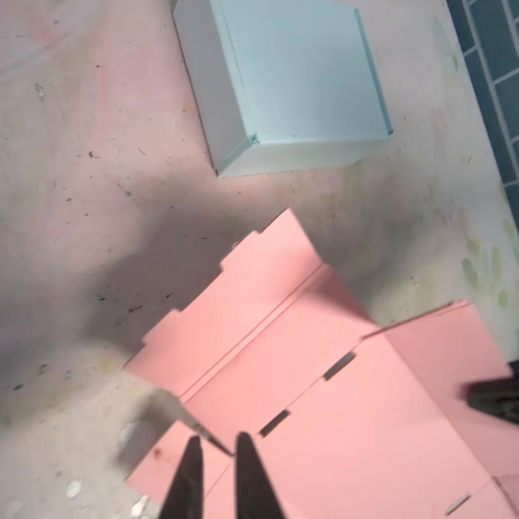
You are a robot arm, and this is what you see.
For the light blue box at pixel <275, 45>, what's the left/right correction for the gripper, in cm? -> It's 4.0 centimeters right.
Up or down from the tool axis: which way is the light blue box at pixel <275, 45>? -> Move up.
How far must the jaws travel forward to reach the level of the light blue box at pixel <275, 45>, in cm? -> Around 17.1 centimeters forward.
